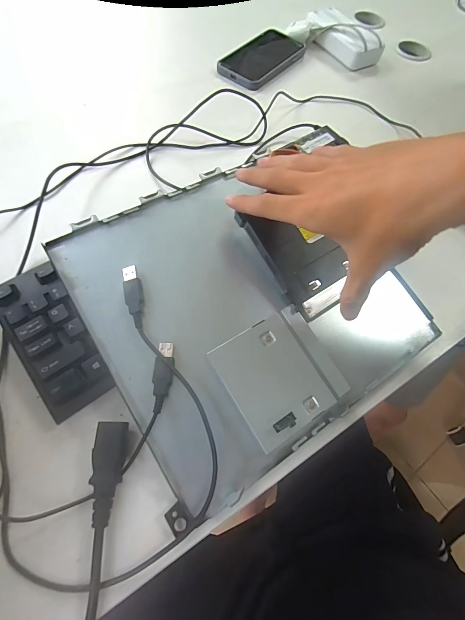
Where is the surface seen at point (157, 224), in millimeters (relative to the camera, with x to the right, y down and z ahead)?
(-74, -85, 306)

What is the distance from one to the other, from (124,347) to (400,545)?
41.6 centimetres

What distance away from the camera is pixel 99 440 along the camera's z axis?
0.23 m

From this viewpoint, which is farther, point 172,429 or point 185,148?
point 185,148

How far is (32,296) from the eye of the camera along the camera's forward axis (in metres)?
0.27

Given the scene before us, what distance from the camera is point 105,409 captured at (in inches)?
10.37

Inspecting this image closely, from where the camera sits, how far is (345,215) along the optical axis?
0.20 meters

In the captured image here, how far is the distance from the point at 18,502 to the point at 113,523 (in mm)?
72

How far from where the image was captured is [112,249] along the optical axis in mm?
289

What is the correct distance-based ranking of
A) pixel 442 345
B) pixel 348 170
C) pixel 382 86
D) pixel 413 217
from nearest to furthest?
pixel 413 217 → pixel 348 170 → pixel 442 345 → pixel 382 86

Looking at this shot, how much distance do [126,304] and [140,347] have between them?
41 millimetres

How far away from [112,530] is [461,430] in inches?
44.91

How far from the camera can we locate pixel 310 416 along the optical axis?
0.828ft

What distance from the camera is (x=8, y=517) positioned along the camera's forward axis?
222 mm

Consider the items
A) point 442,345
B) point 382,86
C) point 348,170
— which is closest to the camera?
point 348,170

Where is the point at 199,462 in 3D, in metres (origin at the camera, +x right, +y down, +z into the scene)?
(-0.026, 0.122, 0.244)

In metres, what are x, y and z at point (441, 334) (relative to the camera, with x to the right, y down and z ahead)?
(0.215, 0.025, 0.316)

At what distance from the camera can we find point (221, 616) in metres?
0.37

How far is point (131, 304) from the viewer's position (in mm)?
269

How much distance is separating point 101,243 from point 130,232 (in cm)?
2.9

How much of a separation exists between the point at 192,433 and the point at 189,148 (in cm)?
35.6

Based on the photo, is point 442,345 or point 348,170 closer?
point 348,170

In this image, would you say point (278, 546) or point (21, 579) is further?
point (278, 546)
